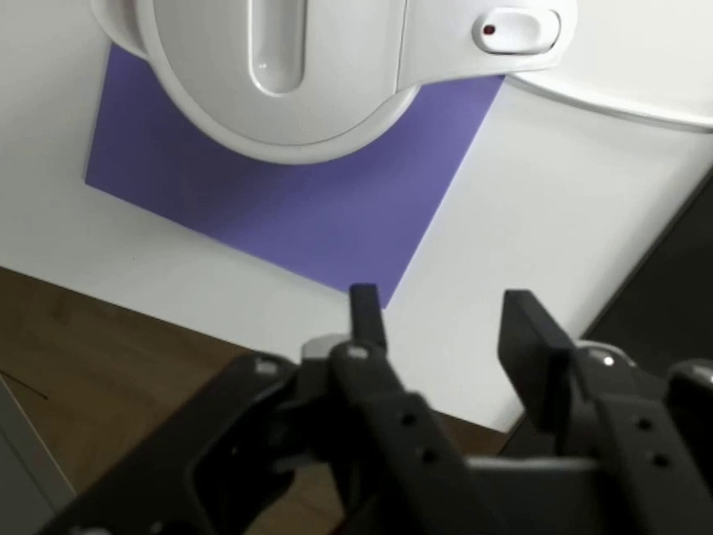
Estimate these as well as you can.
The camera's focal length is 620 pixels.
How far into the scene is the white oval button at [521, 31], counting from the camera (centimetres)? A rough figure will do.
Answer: Roughly 24cm.
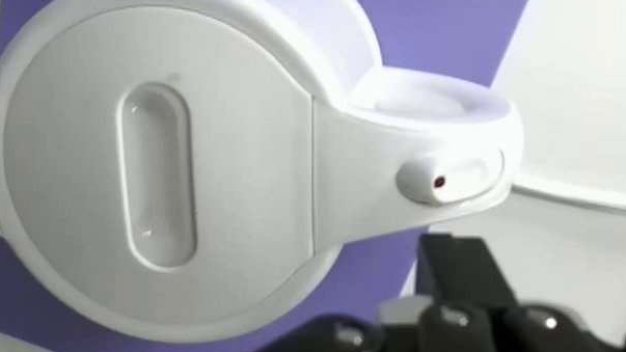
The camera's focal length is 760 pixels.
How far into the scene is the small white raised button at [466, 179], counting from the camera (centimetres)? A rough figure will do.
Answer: Roughly 25cm.
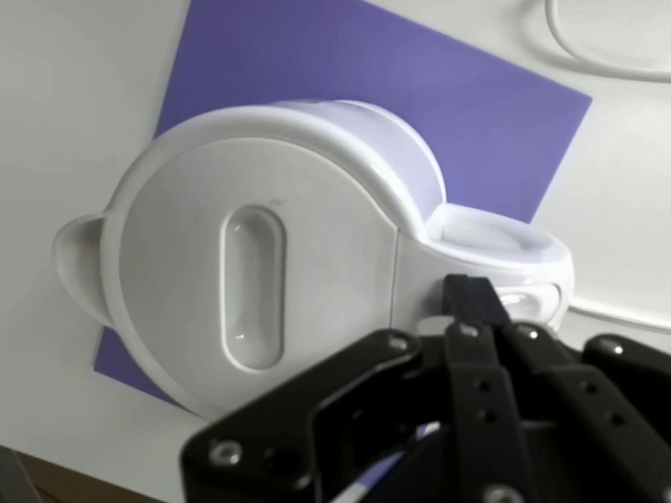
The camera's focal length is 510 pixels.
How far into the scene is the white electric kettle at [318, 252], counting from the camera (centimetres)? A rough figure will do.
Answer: Roughly 18cm.
